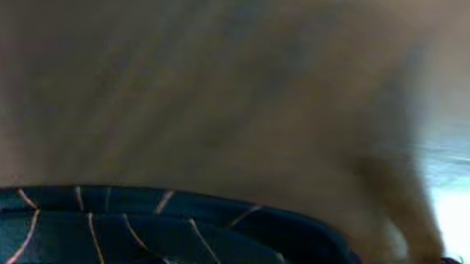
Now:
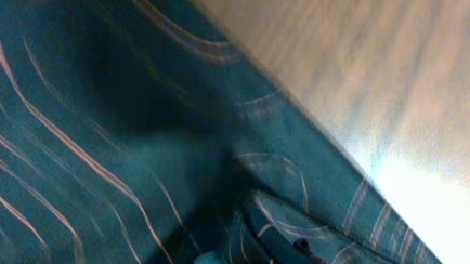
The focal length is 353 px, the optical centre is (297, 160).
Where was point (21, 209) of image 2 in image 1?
out of view
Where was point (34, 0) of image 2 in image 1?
out of view
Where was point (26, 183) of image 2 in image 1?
out of view
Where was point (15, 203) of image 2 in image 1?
out of view
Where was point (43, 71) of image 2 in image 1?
out of view
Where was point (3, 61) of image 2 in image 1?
out of view
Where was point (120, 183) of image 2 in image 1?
out of view
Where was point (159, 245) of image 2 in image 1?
out of view
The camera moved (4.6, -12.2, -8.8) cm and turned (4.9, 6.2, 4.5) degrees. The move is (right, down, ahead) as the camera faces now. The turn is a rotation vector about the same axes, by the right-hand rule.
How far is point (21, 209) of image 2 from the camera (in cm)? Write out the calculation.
In image 1: out of view, so can't triangulate
Depth ≈ 13.5 cm
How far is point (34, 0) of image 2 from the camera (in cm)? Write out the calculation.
In image 1: out of view, so can't triangulate
Depth ≈ 12.0 cm
